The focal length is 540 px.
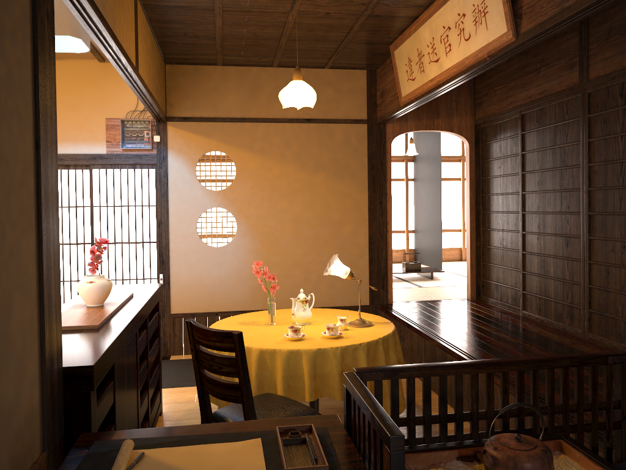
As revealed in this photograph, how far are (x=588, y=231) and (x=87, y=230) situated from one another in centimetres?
610

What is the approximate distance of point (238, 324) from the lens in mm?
3895

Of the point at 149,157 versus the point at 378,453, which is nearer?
the point at 378,453

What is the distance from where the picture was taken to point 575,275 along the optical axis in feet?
14.7

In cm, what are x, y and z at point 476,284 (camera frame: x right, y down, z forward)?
(187, 74, 621)

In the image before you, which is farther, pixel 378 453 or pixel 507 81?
pixel 507 81

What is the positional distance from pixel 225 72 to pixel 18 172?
437 cm

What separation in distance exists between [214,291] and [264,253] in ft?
2.17

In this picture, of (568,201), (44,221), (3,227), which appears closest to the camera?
(3,227)

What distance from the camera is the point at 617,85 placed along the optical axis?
3.97 m

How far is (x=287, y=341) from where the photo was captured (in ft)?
11.1

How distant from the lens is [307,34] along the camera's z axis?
15.6ft

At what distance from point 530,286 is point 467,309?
2.51 feet

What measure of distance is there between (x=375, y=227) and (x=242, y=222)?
1459 mm

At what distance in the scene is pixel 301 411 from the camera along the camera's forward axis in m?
2.82

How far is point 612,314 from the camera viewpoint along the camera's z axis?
407cm

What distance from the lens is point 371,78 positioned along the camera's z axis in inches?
235

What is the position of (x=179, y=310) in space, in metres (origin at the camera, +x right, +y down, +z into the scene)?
(-1.40, 0.96, 5.68)

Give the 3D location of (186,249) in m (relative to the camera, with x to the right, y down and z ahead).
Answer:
(-1.32, 0.32, 5.69)

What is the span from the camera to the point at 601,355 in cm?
210

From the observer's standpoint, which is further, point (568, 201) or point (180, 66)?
point (180, 66)

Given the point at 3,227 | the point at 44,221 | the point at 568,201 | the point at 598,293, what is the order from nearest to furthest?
1. the point at 3,227
2. the point at 44,221
3. the point at 598,293
4. the point at 568,201

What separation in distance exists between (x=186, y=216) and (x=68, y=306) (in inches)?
101
